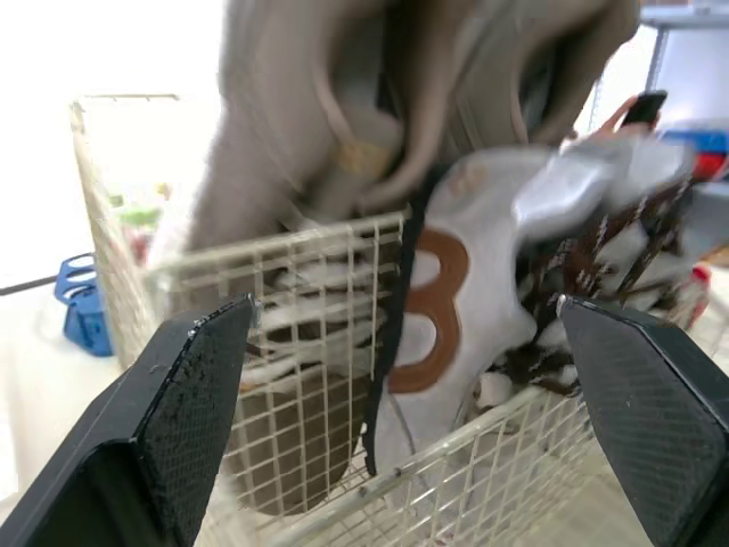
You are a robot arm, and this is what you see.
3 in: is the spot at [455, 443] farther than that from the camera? Yes
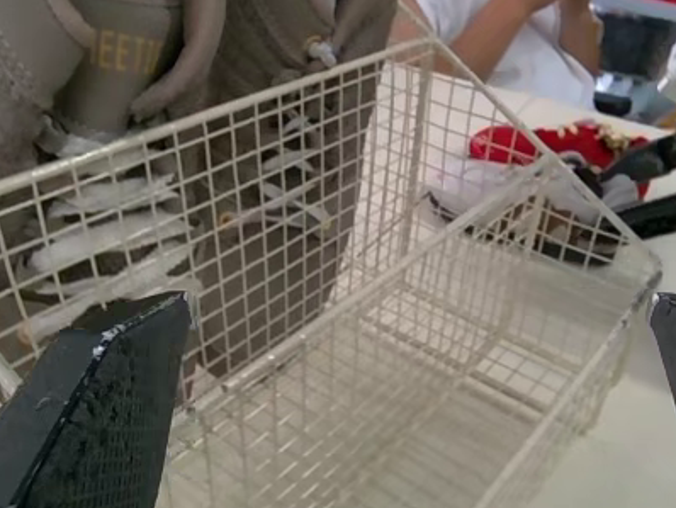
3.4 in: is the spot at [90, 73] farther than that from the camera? Yes
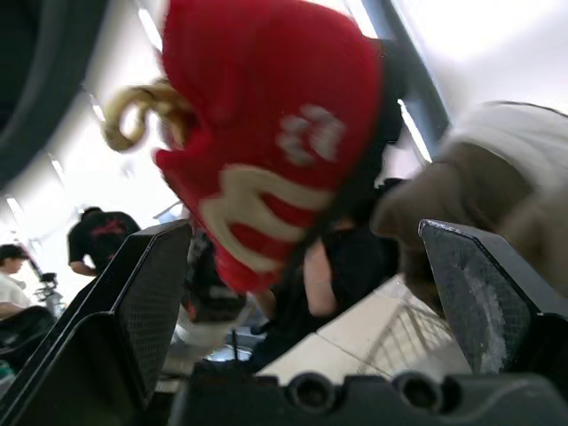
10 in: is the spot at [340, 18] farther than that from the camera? No
